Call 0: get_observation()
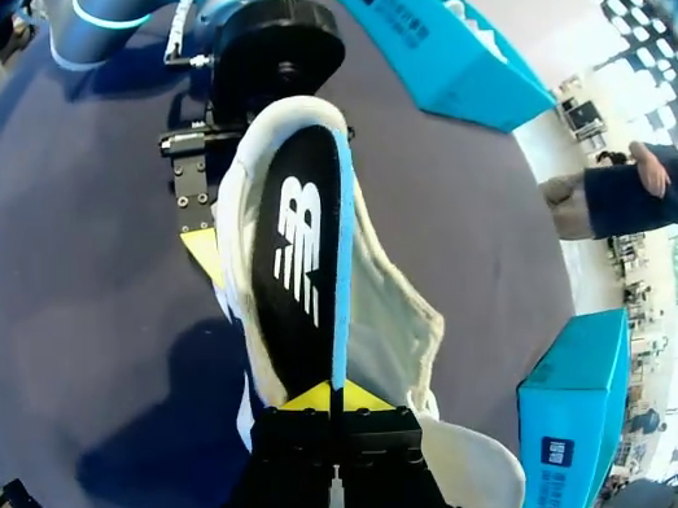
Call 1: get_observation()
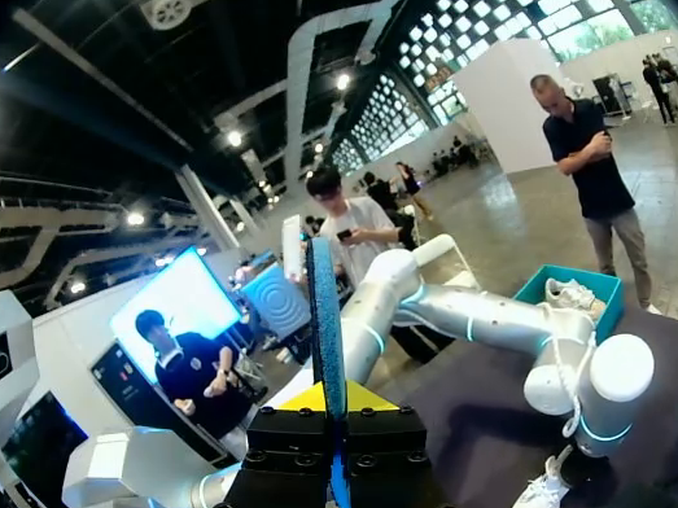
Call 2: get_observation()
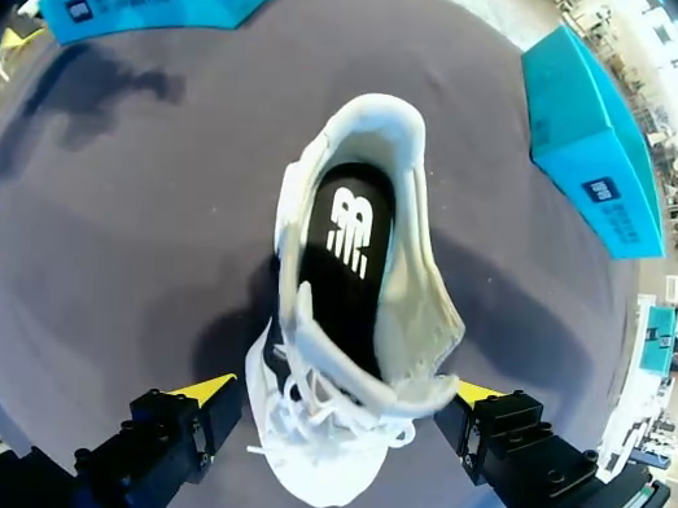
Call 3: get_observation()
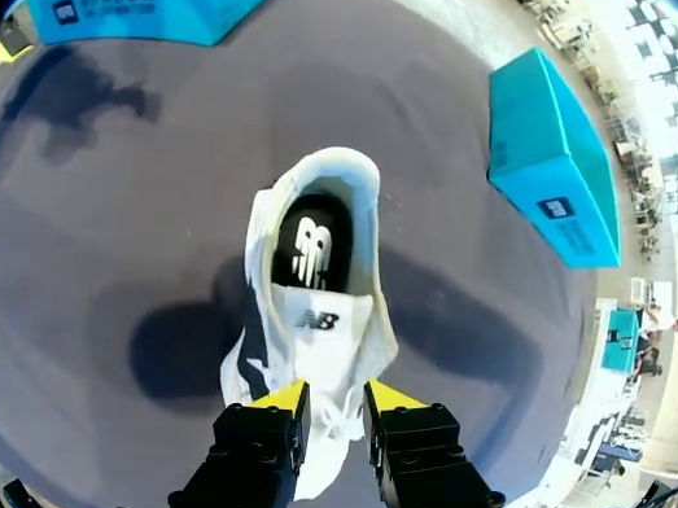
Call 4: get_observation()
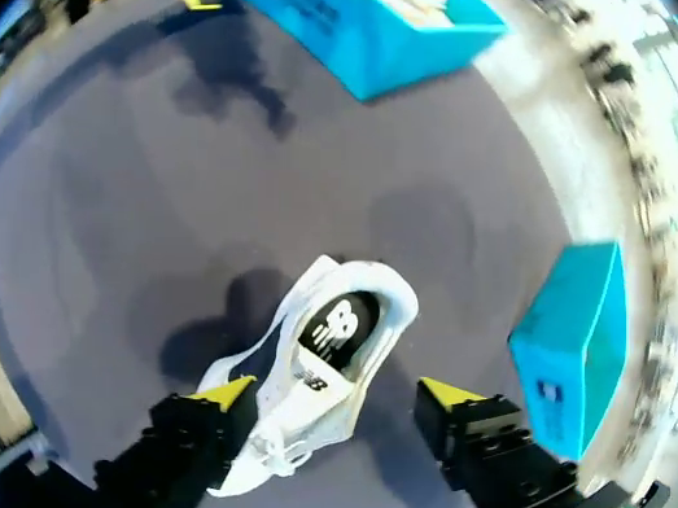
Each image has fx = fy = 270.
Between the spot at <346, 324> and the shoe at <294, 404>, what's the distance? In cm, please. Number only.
10
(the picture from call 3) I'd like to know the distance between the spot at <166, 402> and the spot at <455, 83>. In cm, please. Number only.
58
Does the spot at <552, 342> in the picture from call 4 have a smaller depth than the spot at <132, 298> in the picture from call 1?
yes
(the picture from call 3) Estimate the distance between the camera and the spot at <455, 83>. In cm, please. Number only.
36
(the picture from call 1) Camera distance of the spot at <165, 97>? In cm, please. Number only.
319
